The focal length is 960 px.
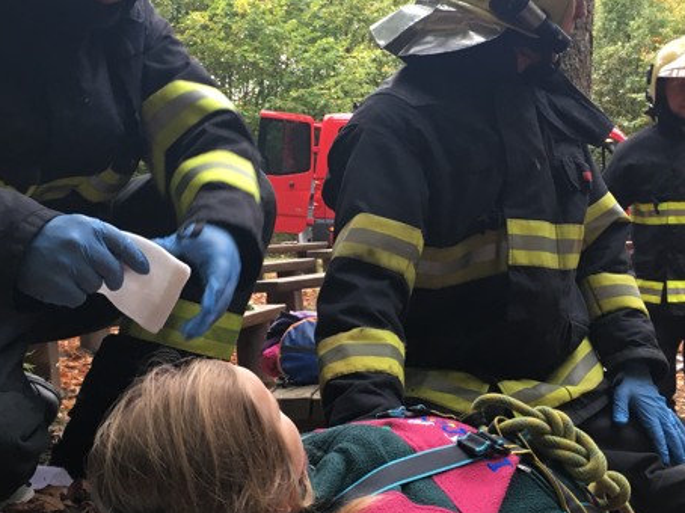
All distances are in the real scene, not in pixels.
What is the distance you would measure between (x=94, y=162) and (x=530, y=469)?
5.10 feet

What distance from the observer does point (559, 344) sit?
2.60 m

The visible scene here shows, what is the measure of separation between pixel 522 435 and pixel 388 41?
123 centimetres

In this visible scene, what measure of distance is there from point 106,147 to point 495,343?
1.26 meters

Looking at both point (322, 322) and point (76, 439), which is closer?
point (322, 322)

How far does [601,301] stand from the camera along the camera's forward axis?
9.50ft

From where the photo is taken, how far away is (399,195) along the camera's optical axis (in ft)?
8.24

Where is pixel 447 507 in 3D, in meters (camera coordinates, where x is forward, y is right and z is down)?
(1.79, 0.19, 0.47)

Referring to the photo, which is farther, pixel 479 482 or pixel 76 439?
pixel 76 439

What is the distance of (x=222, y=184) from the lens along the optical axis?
265 cm

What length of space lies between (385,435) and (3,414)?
102 centimetres

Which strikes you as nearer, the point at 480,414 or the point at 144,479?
the point at 144,479

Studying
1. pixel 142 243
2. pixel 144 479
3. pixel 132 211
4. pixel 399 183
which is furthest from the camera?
pixel 132 211

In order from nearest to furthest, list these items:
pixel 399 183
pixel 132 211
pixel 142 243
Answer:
pixel 142 243 → pixel 399 183 → pixel 132 211

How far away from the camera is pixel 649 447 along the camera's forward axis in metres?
2.56

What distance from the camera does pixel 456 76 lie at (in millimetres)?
2775

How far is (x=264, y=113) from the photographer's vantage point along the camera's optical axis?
65.4ft

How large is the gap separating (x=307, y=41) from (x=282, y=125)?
5332mm

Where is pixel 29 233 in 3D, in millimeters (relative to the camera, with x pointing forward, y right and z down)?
(1979, -652, -49)

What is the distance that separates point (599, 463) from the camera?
208cm

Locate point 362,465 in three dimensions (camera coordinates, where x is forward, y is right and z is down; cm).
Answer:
(190, 4, 41)

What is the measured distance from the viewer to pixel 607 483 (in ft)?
6.89

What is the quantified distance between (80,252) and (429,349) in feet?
3.45
